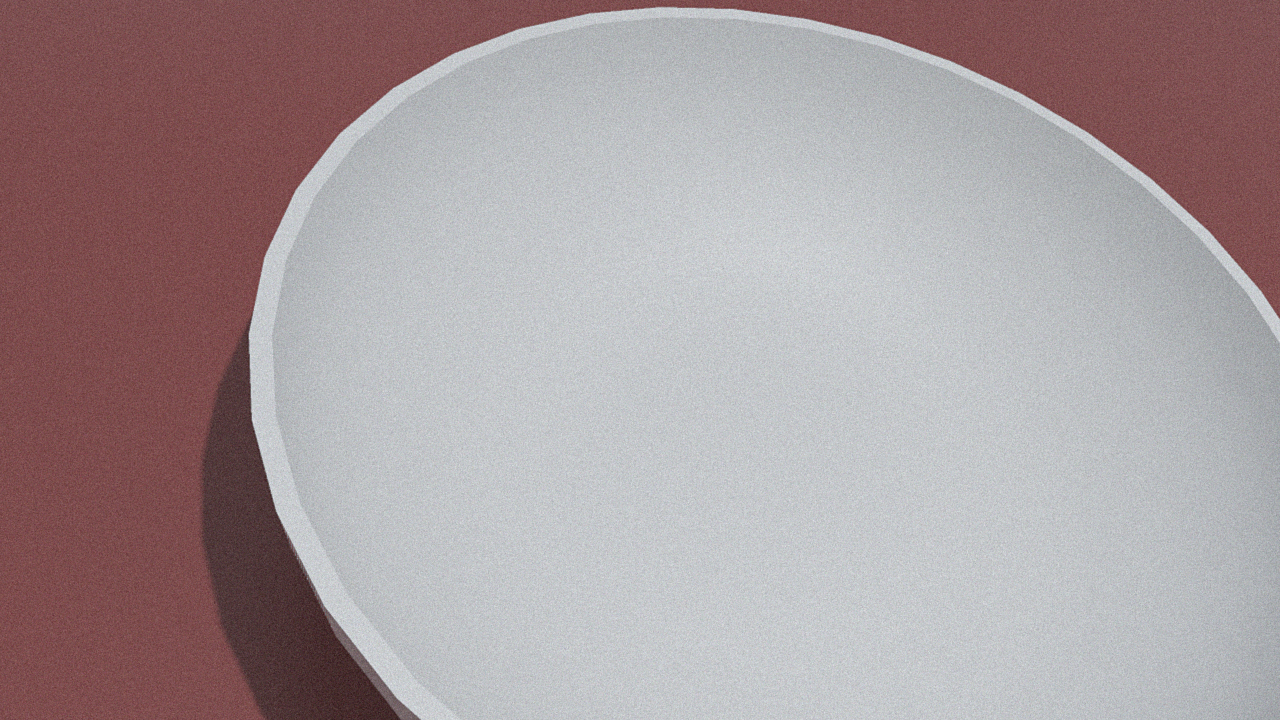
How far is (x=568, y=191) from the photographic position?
0.795 ft

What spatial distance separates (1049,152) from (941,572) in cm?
8.3

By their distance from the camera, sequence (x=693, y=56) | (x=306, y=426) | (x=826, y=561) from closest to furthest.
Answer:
(x=306, y=426) < (x=826, y=561) < (x=693, y=56)

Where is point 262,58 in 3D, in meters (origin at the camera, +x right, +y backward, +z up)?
(-0.082, -0.278, 0.066)

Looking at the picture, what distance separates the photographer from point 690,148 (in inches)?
9.89

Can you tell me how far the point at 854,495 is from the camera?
0.23 metres

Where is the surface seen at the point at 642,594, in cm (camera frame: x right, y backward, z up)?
(0.0, -20.7, -3.8)

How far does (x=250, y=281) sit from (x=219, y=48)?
0.226 feet

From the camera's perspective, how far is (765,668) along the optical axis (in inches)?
7.96

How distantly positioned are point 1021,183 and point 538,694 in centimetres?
13.5

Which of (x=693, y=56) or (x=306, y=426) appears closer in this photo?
(x=306, y=426)

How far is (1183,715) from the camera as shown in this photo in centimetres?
18.7

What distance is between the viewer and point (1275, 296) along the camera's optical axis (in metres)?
0.29

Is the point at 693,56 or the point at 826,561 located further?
the point at 693,56

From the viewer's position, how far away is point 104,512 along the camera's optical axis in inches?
7.99

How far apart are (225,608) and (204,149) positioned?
104 mm

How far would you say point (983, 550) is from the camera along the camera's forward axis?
22.4 centimetres

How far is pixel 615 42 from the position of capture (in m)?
0.24

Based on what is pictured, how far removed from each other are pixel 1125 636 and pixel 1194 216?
13.6 centimetres

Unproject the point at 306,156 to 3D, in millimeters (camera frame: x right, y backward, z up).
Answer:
(-68, -262, 42)

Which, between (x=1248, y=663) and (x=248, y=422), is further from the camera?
(x=248, y=422)

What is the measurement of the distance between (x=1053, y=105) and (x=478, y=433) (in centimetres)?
18.4

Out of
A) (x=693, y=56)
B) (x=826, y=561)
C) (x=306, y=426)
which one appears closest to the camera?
(x=306, y=426)
